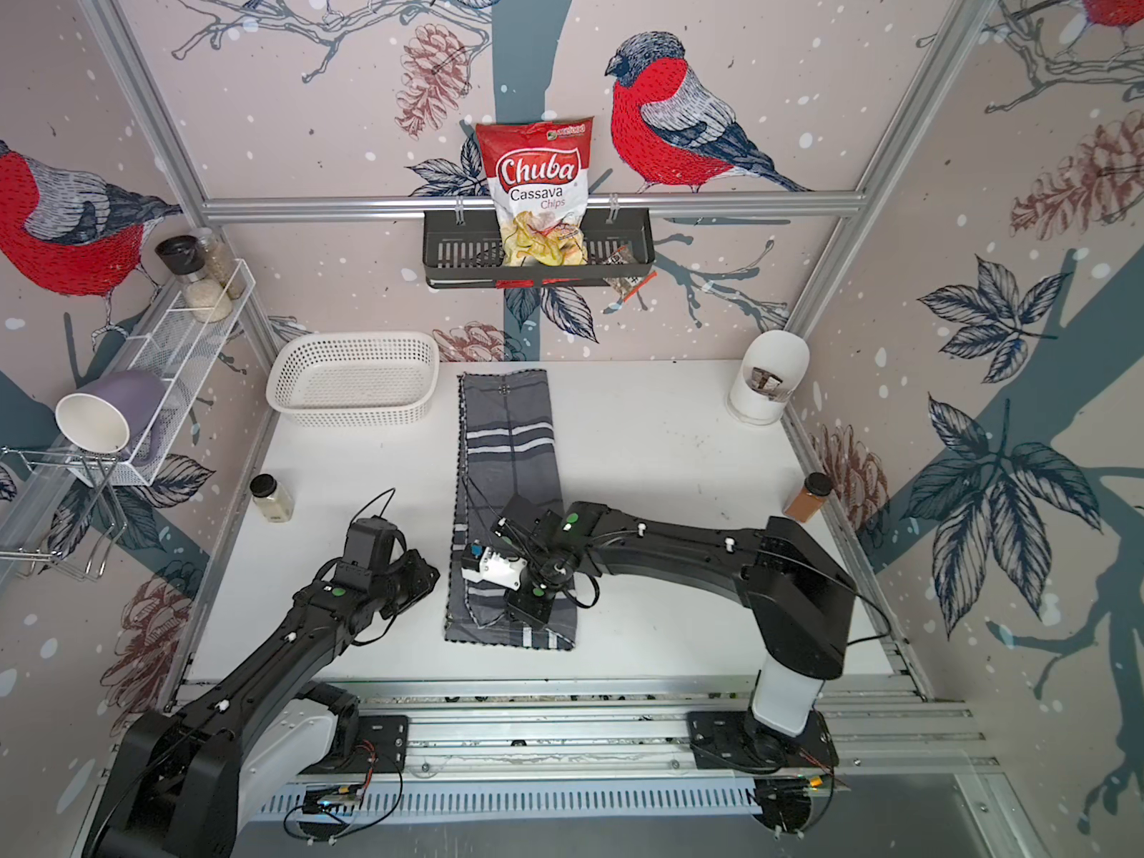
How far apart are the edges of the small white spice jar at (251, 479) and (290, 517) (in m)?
0.10
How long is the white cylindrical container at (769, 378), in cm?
20.1
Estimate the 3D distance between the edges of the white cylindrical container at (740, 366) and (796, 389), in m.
0.12
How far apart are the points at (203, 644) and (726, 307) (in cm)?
122.1
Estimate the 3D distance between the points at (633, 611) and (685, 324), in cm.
67.0
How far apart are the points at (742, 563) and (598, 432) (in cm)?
64.0
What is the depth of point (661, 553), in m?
0.54
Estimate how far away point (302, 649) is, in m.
0.54
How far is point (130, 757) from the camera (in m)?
0.41
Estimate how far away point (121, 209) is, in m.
0.79
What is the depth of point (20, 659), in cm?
62.9
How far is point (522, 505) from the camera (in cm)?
68.8
